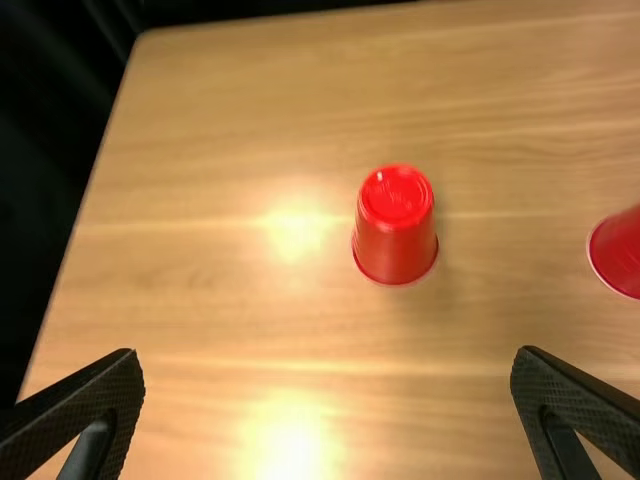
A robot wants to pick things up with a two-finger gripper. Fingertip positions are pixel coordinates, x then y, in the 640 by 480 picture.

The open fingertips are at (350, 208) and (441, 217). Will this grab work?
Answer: Yes

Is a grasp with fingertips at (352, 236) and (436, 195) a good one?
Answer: Yes

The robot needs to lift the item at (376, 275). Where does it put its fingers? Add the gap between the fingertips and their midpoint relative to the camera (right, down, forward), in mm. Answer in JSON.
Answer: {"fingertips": [[346, 218], [443, 225]], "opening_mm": 87, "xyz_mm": [64, -15, 354]}

